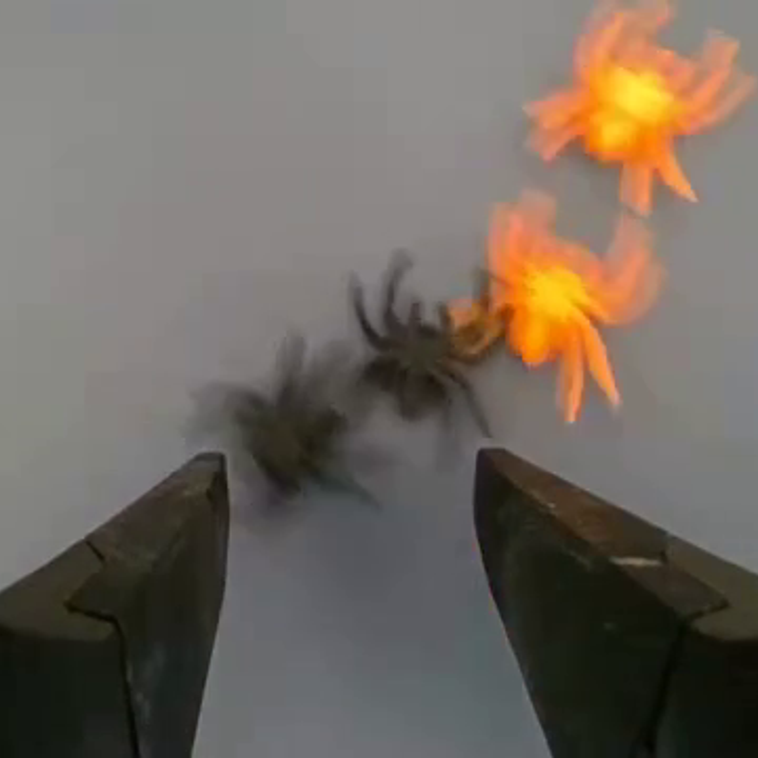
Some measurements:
From the hand's current position, the orange toy spider at <561, 291> is to the right.
Relative to the end effector, the black spider at <415, 367> falls on the right.
Only counting the approach direction, the black spider at <415, 367> is forward of the fingertip plane by 15 mm.
In my own camera frame, to point at the orange toy spider at <561, 291> I have to go up.
The fingertips would come level with the orange toy spider at <561, 291> after a forward move of 17 mm.
